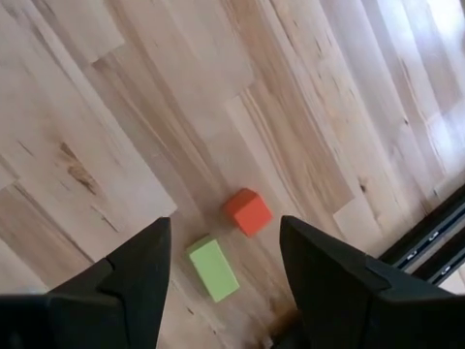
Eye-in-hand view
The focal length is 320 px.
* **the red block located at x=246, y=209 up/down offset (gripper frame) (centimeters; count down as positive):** 7.2
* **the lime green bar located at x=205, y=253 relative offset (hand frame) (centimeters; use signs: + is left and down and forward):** 0.6, 11.5, 15.3
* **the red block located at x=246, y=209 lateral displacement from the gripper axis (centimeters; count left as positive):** -3.0
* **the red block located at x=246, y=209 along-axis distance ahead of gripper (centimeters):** 15.6
